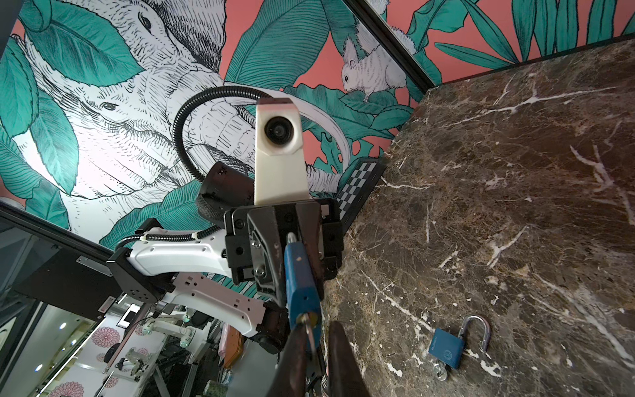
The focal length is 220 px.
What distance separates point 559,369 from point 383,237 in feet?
1.091

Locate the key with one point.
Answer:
(310, 331)

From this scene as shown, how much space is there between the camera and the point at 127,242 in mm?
368

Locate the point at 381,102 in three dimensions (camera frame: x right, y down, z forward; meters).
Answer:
(0.223, -0.326, 0.749)

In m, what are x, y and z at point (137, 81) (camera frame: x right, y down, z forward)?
(-0.476, -0.312, 0.594)

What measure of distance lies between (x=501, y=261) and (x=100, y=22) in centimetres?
95.4

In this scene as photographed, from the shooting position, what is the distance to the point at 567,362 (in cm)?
21.7

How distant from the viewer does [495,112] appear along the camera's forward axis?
446 millimetres

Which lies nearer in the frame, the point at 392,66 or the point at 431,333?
the point at 431,333

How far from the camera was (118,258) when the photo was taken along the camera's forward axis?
337 mm

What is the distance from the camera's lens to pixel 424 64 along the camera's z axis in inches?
26.89

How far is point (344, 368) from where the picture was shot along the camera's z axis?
0.213ft

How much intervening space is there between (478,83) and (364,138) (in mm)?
329

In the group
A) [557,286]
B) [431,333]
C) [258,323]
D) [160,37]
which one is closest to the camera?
[557,286]

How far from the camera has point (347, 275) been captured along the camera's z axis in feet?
1.866

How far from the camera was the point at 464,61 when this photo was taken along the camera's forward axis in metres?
0.576

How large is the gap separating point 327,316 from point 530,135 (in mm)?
521

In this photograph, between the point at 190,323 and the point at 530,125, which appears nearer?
the point at 530,125
